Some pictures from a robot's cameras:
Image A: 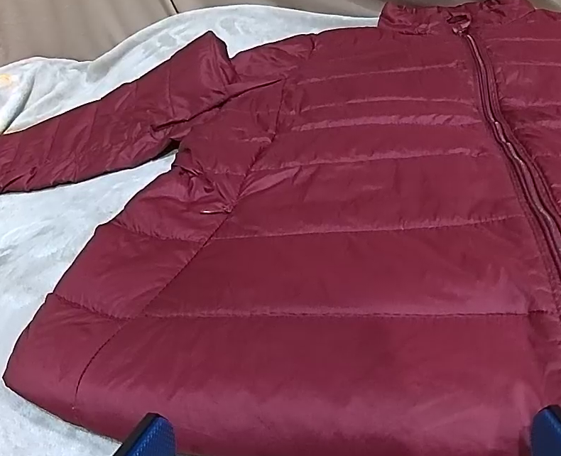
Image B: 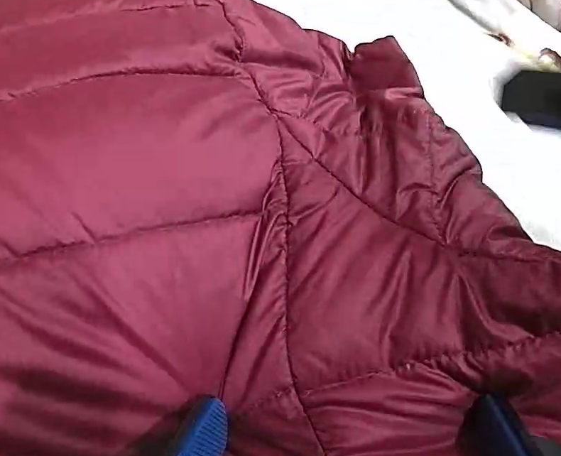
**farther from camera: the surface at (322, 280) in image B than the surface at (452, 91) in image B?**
no

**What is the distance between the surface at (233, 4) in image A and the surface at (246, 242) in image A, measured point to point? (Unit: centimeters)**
48.5 cm

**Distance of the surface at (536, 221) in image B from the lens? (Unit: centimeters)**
24.8 cm

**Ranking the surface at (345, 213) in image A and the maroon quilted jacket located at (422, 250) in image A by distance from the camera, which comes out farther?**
the surface at (345, 213) in image A

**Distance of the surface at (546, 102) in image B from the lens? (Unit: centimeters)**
11.4 cm

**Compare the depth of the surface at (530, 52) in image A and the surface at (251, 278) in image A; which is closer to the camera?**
the surface at (251, 278) in image A

